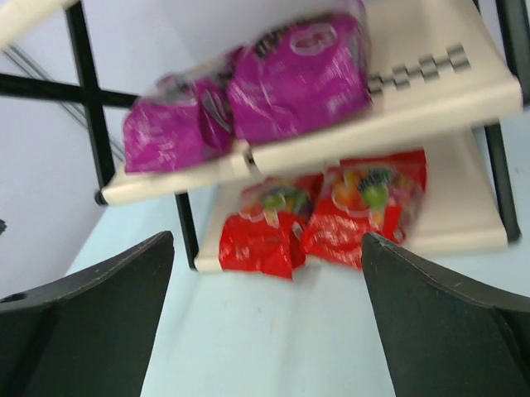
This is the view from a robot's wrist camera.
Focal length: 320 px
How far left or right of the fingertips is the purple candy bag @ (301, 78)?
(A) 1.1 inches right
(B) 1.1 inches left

(A) 1.1 inches right

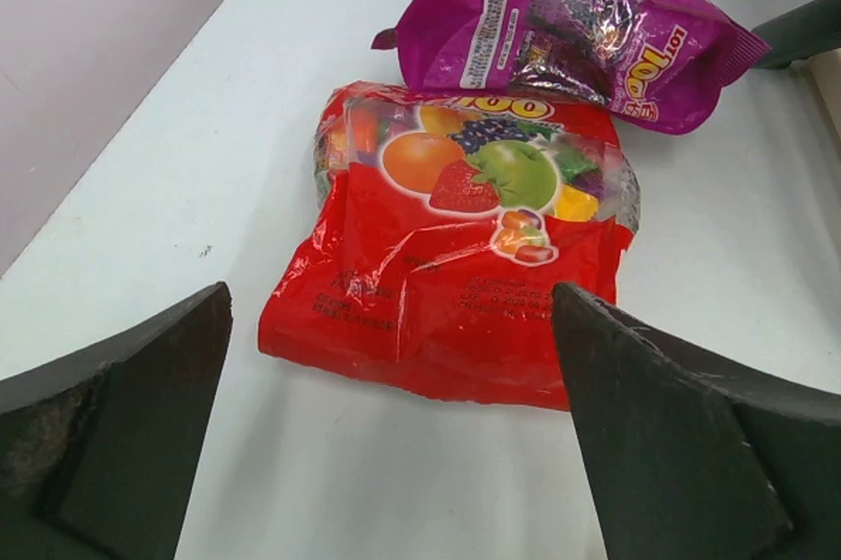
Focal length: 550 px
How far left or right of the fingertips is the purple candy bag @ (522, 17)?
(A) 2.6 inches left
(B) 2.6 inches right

(B) 2.6 inches right

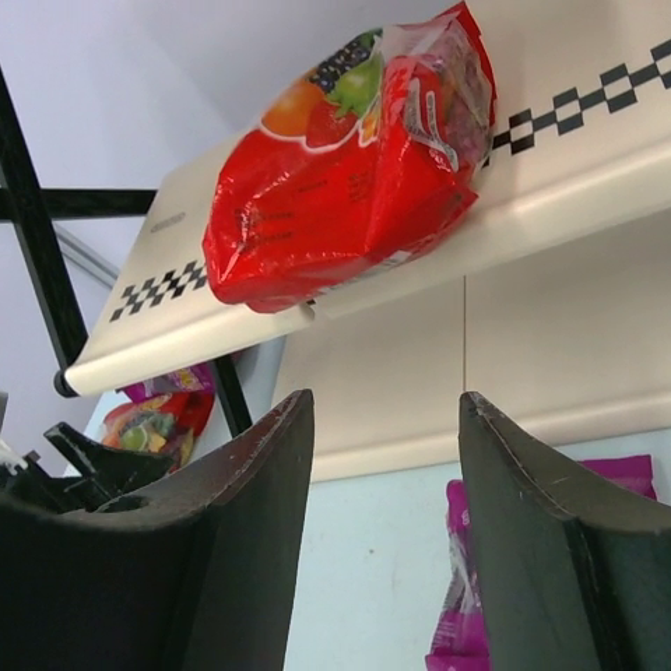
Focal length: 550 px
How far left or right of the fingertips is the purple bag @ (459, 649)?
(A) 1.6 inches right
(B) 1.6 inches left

(A) 1.6 inches right

